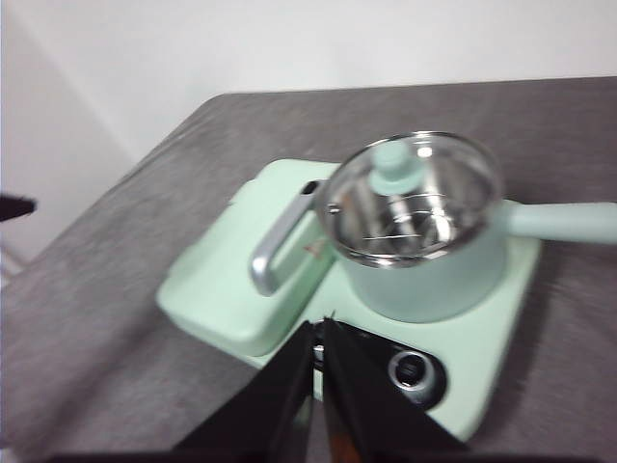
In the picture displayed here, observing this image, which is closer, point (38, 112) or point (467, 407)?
point (467, 407)

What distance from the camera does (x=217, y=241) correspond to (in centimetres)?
51.4

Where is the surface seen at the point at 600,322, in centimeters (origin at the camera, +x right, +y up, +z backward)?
(25.0, -8.2, -38.5)

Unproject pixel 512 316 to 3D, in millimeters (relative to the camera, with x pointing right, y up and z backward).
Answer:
(163, -72, -363)

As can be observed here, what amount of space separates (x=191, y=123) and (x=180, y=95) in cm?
19.6

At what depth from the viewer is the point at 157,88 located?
118.9cm

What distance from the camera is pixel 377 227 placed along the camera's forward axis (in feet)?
1.378

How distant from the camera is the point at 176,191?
81.4cm

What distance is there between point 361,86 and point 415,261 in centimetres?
59.4

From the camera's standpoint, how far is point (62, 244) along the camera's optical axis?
828 millimetres

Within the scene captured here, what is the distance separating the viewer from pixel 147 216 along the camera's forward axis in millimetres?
791

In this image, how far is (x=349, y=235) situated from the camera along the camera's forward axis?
0.398 meters

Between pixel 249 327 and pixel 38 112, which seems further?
pixel 38 112

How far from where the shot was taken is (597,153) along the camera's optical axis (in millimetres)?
518

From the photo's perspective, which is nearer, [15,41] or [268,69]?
[268,69]

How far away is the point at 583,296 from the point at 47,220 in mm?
1563

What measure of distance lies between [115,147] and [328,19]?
3.641 ft

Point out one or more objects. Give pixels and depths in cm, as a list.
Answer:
- steamer (424, 265): 32.8 cm
